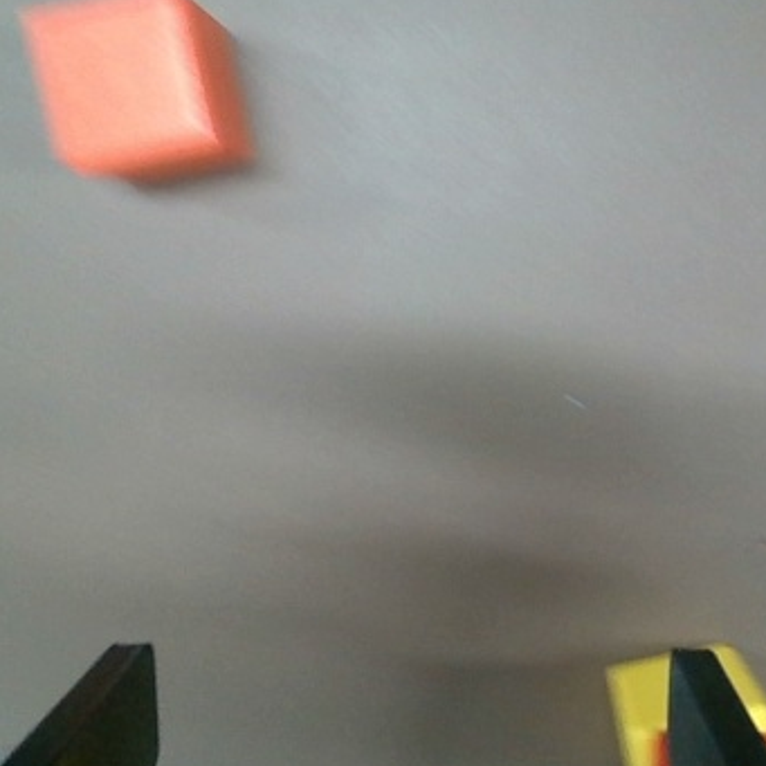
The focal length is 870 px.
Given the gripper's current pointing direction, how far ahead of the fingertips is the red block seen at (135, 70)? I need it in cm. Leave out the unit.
12.2
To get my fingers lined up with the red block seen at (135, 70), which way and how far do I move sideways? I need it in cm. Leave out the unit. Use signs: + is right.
-9.5
